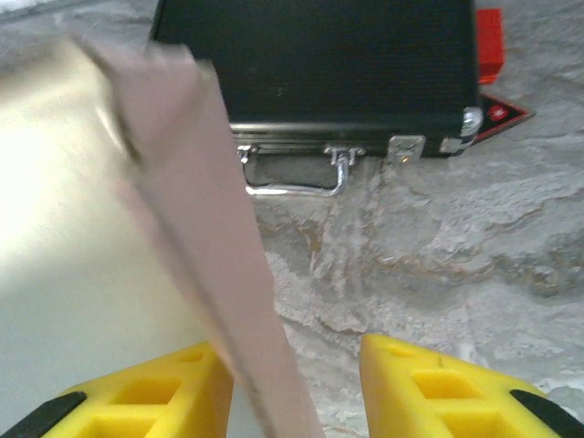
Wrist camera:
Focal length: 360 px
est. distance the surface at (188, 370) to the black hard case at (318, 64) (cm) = 27.8
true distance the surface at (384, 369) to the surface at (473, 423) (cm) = 1.8
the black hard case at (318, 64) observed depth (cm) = 29.5
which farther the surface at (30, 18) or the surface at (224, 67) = surface at (30, 18)
